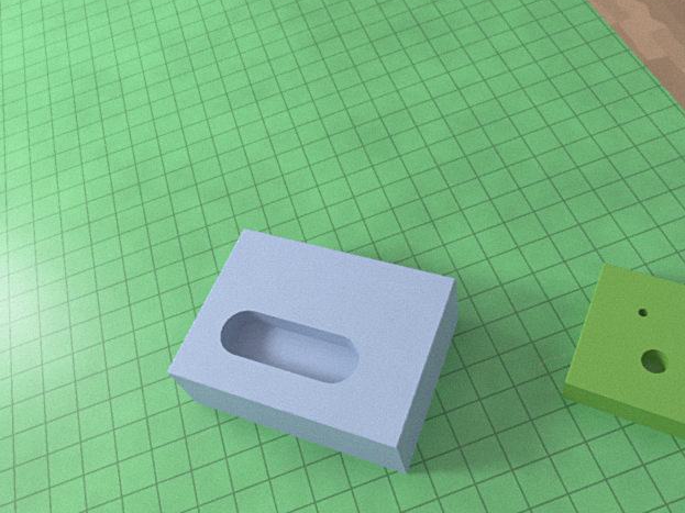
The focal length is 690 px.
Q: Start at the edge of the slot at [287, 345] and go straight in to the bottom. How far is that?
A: 1.3 cm.
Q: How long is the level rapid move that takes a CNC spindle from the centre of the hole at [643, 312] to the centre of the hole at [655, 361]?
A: 2.4 cm.
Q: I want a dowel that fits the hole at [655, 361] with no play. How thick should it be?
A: 1.2 cm.
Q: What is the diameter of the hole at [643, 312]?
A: 0.4 cm.
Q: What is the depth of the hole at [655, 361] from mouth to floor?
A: 0.8 cm.
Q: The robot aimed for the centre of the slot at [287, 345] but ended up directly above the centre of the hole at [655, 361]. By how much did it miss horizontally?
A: 16.1 cm.
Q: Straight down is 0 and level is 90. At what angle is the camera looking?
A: 34 deg.
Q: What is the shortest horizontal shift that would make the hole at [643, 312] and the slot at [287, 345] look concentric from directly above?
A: 16.2 cm.
